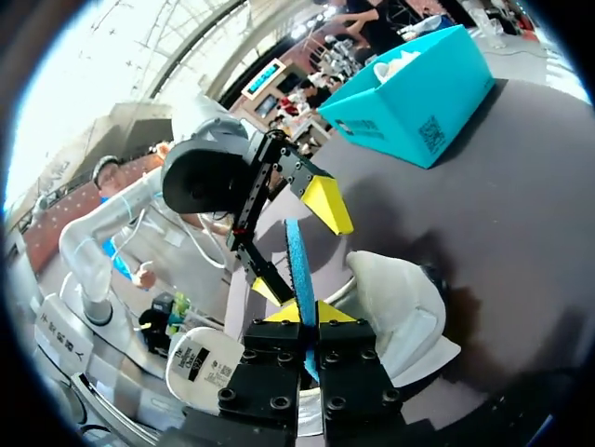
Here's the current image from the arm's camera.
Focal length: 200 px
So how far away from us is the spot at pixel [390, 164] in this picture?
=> About 33.3 cm.
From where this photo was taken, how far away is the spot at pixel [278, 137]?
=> About 14.5 cm.
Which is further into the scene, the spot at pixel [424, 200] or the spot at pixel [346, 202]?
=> The spot at pixel [346, 202].
